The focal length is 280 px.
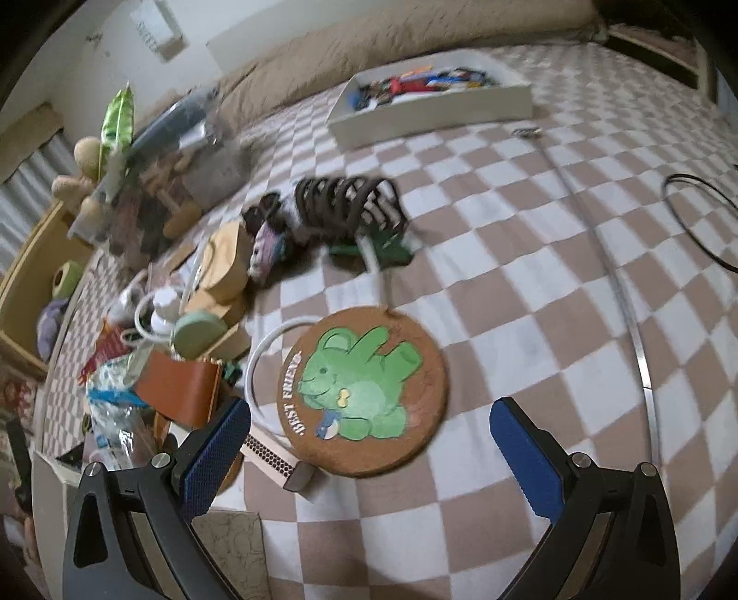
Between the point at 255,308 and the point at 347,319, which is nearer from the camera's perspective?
the point at 347,319

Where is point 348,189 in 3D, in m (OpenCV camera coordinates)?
(-0.015, -0.085, 0.176)

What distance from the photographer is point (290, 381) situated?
0.526ft

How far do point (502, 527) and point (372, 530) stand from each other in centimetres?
6.1

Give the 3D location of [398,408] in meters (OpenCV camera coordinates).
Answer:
(0.013, 0.045, 0.136)

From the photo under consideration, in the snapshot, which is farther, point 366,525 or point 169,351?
point 169,351

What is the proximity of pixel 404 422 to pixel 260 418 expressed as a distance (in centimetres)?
9.7

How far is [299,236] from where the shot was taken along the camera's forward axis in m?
0.22

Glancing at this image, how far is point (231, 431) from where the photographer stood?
0.294 ft

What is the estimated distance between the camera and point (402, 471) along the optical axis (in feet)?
0.41

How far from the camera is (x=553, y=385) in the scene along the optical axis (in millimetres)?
118

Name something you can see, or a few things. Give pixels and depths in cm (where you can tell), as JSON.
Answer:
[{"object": "white container", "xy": [51, 480]}, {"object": "green bear", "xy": [365, 388], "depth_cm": 14.6}, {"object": "matchbox", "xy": [277, 457], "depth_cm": 13.0}, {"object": "metal rod", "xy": [640, 354]}]

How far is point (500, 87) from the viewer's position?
0.736ft

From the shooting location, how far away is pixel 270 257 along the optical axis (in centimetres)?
21.5

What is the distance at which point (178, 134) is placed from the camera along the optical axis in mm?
303

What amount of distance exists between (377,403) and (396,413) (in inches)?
0.44

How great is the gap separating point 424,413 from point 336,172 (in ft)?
0.96

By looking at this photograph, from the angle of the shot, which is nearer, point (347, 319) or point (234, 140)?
point (347, 319)
